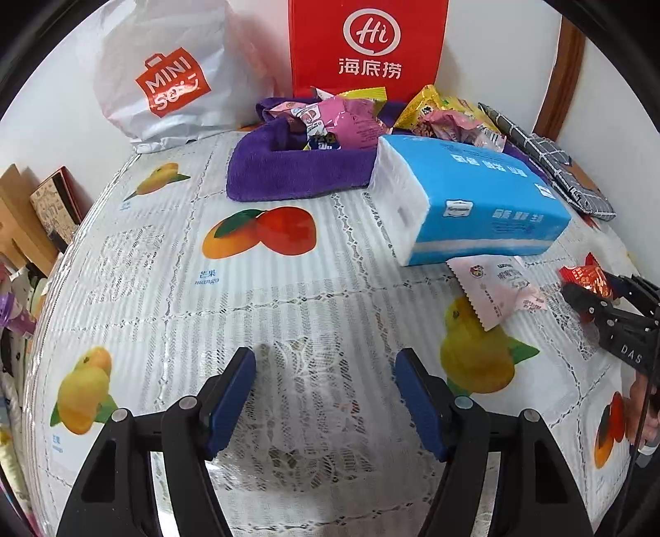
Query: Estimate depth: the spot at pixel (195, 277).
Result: roughly 15.0 centimeters
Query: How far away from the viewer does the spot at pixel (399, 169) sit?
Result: roughly 13.8 centimeters
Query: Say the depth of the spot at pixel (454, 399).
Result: roughly 7.3 centimeters
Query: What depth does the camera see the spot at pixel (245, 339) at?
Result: roughly 12.7 centimeters
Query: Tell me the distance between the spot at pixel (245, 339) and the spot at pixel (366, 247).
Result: roughly 9.6 centimeters
